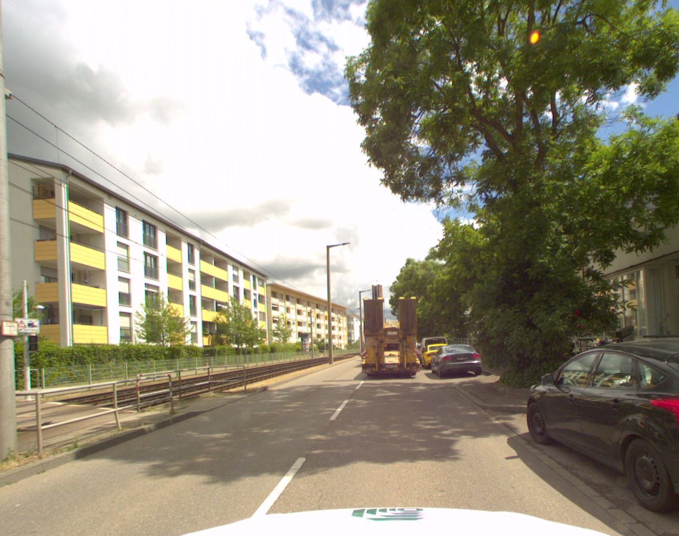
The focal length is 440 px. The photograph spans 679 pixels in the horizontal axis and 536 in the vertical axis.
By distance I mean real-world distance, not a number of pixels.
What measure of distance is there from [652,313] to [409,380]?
8848 mm

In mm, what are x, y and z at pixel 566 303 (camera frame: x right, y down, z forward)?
(5534, 848, 10230)

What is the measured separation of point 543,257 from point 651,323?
5.76 metres

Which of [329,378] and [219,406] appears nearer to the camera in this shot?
[219,406]

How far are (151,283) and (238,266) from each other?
22194mm

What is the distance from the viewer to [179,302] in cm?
4607

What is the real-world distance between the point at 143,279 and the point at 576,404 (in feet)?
131

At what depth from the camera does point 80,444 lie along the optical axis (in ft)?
21.8

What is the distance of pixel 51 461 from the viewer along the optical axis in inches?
226

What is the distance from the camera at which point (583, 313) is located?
11234mm

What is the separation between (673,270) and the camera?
12.4m

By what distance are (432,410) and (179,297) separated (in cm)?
4109

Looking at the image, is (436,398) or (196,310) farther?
(196,310)

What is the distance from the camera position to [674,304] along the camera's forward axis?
40.3 feet

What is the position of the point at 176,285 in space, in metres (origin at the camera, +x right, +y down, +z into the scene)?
(-15.82, 1.97, 45.27)

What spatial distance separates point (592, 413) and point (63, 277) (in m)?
33.4

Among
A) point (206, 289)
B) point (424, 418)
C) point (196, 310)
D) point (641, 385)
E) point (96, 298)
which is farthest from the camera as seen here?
point (206, 289)

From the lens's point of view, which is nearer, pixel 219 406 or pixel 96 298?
pixel 219 406

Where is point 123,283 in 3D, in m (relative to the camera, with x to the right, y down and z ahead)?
(-17.06, 1.50, 37.34)

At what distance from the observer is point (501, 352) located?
12.3 meters

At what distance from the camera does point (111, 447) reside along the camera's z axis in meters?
6.79

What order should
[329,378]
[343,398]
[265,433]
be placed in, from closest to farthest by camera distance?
[265,433] < [343,398] < [329,378]

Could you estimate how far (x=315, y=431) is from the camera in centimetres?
746
